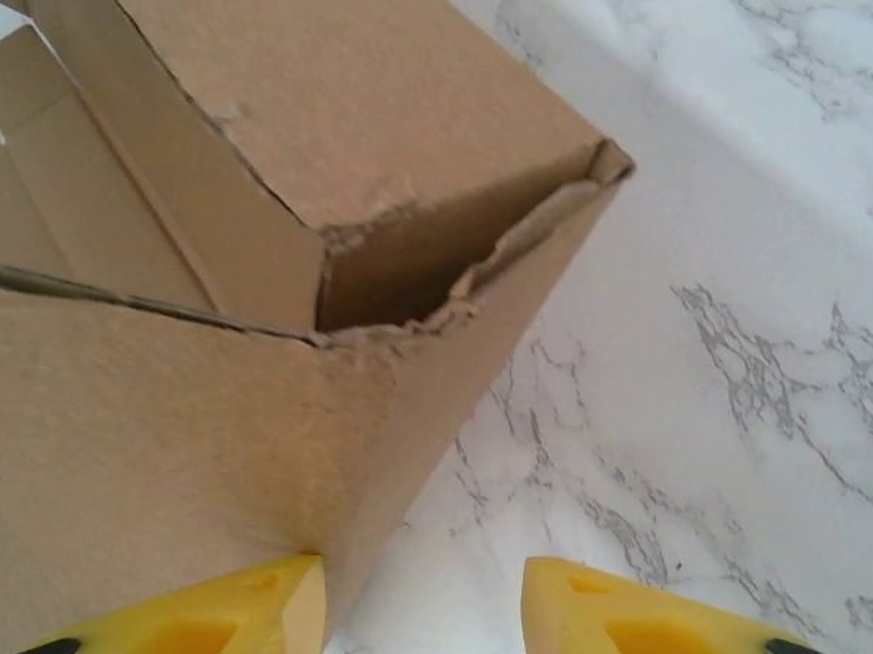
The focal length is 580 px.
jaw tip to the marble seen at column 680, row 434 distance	143 millimetres.
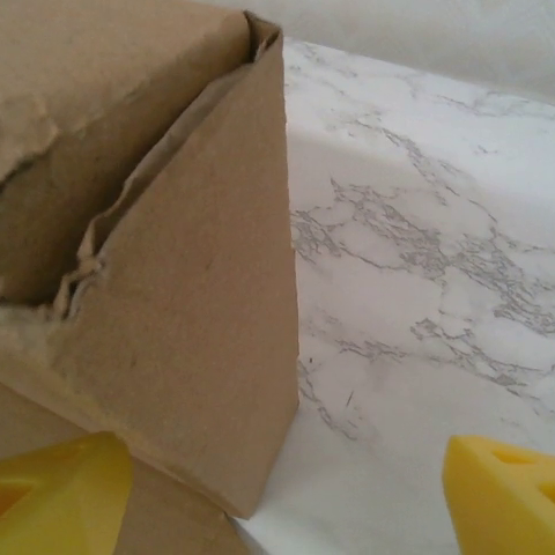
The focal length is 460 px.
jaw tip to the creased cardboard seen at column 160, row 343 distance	44 millimetres.
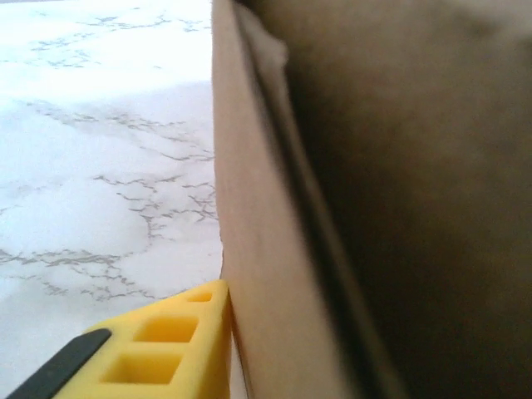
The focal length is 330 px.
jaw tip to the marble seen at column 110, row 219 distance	124 millimetres.
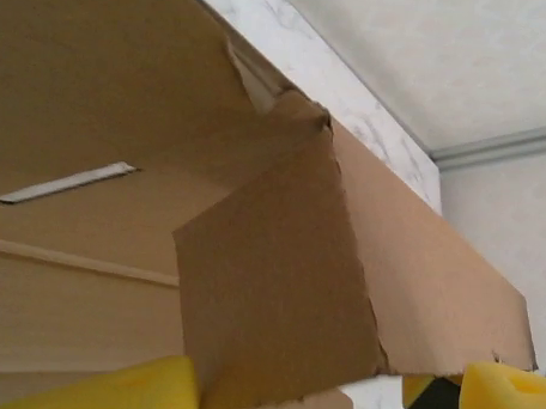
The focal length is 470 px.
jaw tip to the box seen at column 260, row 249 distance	31 millimetres.
